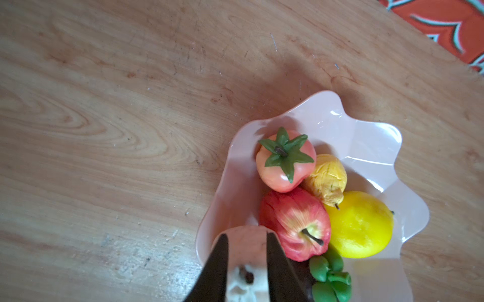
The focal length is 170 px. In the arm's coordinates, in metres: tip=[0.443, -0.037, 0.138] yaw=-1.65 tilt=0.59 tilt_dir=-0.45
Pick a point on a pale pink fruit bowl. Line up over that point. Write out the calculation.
Pale pink fruit bowl: pixel (365, 144)
Going straight down, the gripper lands at: (244, 241)
Error right in the image ≈ 0.166 m
Error up in the image ≈ 0.059 m
Image right, in the arm's axes = (cos(yaw), sin(yaw)) = (cos(-1.65), sin(-1.65)) = (-0.079, -0.997)
Image up, in the arm's axes = (-sin(yaw), cos(yaw)) = (0.997, -0.079)
Move = error right × image right + error up × image up = 0.166 × (-0.079, -0.997) + 0.059 × (0.997, -0.079) = (0.046, -0.170) m
New position = tip + move = (0.443, -0.037) + (0.046, -0.170) = (0.489, -0.207) m
Distance to move = √(0.046² + (-0.170)²) = 0.176 m
Lined up before the move (within 0.02 m)? 0.176 ≥ 0.02, so no
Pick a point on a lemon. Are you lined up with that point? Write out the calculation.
Lemon: pixel (362, 222)
Going straight down, the gripper lands at: (244, 241)
Error right in the image ≈ 0.137 m
Error up in the image ≈ -0.018 m (measured parallel to the ground, though from here the point appears above the landing spot)
Image right, in the arm's axes = (cos(yaw), sin(yaw)) = (cos(-1.65), sin(-1.65)) = (-0.079, -0.997)
Image up, in the arm's axes = (-sin(yaw), cos(yaw)) = (0.997, -0.079)
Move = error right × image right + error up × image up = 0.137 × (-0.079, -0.997) + (-0.018) × (0.997, -0.079) = (-0.029, -0.135) m
New position = tip + move = (0.443, -0.037) + (-0.029, -0.135) = (0.414, -0.172) m
Distance to move = √((-0.029)² + (-0.135)²) = 0.138 m
Lined up (within 0.02 m)? 0.138 ≥ 0.02, so no
